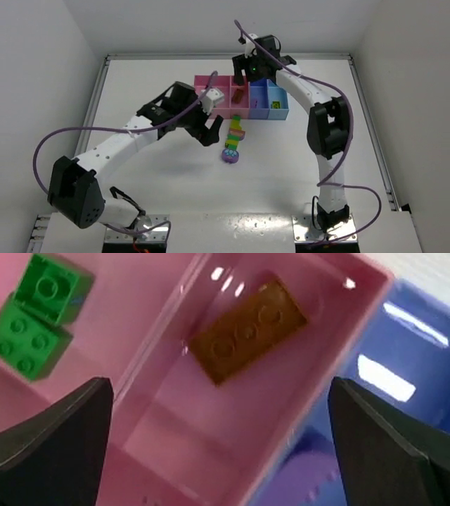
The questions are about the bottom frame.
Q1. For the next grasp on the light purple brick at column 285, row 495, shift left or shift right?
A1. right

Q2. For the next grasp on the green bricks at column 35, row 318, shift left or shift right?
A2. left

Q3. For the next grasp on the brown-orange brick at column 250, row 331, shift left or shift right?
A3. right

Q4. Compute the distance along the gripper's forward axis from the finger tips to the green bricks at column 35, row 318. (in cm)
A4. 10.0 centimetres

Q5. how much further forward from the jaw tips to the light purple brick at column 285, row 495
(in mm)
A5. 9 millimetres

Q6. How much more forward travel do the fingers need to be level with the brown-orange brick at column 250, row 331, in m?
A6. 0.087 metres

